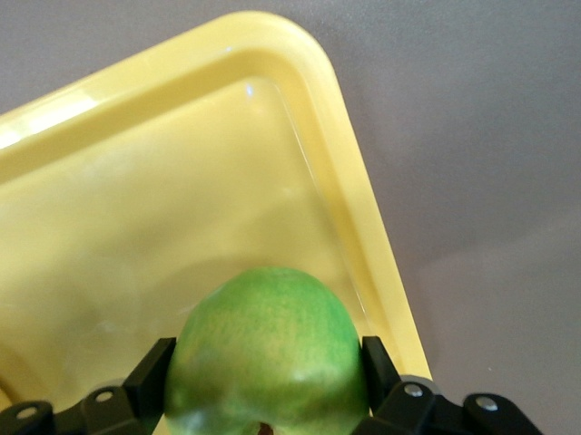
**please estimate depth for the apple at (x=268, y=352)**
11.8 cm.

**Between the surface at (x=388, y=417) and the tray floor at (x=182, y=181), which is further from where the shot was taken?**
The tray floor at (x=182, y=181).

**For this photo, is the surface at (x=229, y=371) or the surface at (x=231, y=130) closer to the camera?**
The surface at (x=229, y=371).

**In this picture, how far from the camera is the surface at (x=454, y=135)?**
19.3 cm.

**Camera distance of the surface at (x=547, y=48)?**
17.9 cm.

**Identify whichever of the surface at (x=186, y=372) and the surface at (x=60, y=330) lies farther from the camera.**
The surface at (x=60, y=330).

